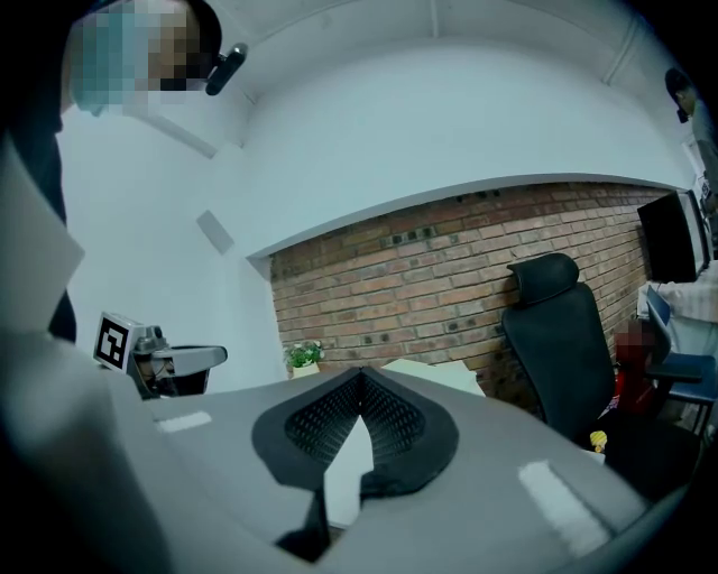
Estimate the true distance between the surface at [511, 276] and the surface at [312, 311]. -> about 91.6 cm
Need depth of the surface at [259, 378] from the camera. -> about 69.8 cm
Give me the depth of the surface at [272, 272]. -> about 91.7 cm
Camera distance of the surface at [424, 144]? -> about 54.7 cm
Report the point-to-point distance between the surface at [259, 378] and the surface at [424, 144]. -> about 129.0 cm
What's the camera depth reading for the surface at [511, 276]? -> about 56.7 cm
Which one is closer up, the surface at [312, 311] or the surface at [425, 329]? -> the surface at [425, 329]
